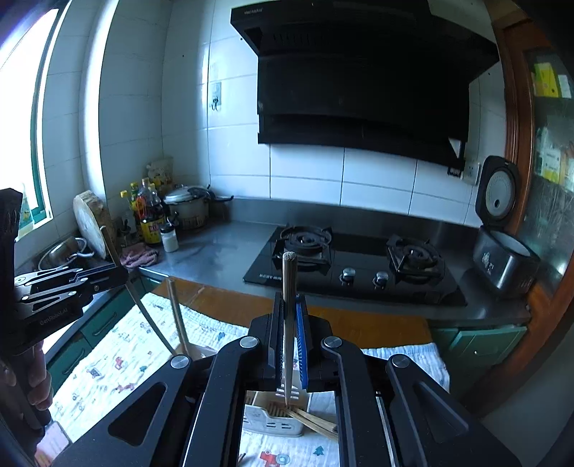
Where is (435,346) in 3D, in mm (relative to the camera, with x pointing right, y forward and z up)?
(350, 391, -240)

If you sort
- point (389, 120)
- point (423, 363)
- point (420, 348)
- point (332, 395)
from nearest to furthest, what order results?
1. point (332, 395)
2. point (423, 363)
3. point (420, 348)
4. point (389, 120)

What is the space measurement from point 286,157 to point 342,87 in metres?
0.399

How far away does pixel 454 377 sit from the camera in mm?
542

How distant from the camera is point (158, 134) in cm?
96.3

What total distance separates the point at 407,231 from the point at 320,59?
0.820 metres

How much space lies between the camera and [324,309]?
1.806 ft

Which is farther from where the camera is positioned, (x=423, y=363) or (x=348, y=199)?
(x=348, y=199)

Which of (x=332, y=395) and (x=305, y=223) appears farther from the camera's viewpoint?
(x=305, y=223)

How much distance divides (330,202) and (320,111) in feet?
1.331

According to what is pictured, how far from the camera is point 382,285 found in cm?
63.6

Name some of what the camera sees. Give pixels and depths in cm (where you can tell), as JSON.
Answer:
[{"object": "upright chopstick", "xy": [288, 280]}, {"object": "slanted chopstick", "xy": [144, 309]}, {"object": "white holder", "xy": [273, 424], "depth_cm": 23.0}]

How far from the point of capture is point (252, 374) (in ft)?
0.227

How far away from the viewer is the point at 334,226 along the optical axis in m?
0.985

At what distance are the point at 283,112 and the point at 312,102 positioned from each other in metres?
0.121

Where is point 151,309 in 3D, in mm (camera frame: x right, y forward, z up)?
(-363, 500, -175)

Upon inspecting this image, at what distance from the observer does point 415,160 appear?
782mm

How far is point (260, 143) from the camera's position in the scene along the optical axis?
2.820 feet
